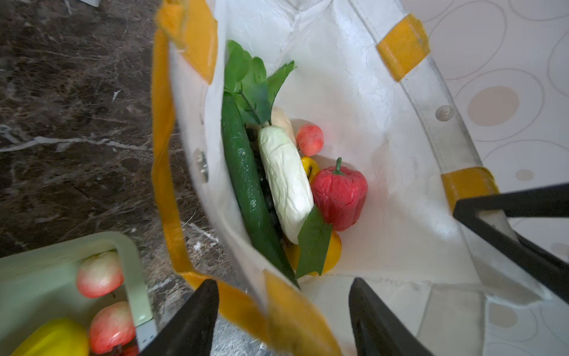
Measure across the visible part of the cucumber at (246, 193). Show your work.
True size ≈ 2.7 cm
Endpoints: (236, 197), (261, 189)
Apparent size = √((261 − 236)² + (197 − 189)²) = 26 px
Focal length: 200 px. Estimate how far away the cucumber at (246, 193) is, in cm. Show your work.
Distance = focal length × true size ÷ apparent size = 200 × 2.7 ÷ 26 = 20.8 cm
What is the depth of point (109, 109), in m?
0.23
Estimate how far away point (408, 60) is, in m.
0.19
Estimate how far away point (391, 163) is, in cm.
22.9
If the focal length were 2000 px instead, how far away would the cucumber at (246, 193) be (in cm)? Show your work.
Distance = focal length × true size ÷ apparent size = 2000 × 2.7 ÷ 26 = 207.7 cm
